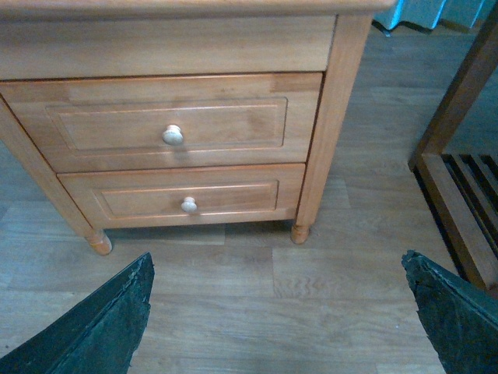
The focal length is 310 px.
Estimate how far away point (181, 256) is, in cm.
65.7
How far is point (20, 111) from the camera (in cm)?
37.0
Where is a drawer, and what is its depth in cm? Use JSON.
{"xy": [232, 194], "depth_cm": 51.6}
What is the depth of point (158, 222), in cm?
56.8
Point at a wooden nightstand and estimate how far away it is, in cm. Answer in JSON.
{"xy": [177, 113], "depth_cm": 38.6}
